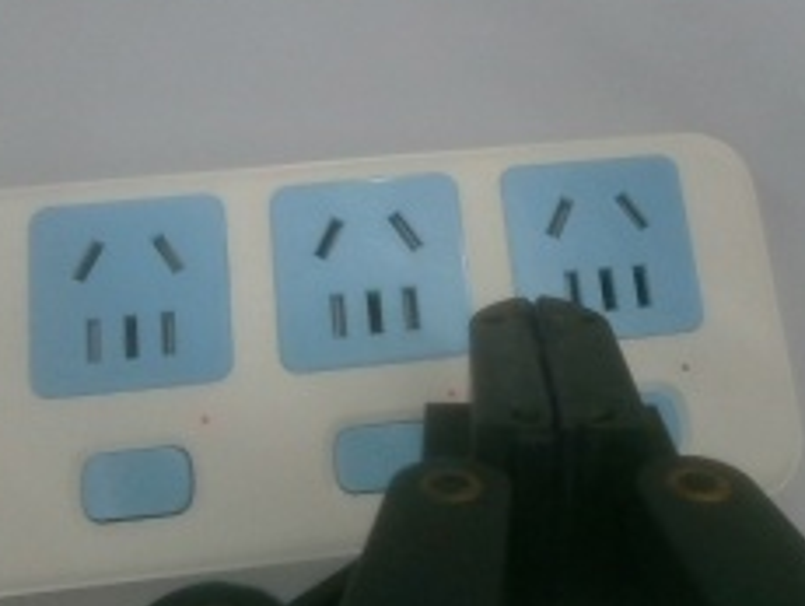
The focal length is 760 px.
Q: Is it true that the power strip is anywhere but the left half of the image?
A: no
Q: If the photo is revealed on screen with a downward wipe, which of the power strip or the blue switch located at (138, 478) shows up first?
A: the power strip
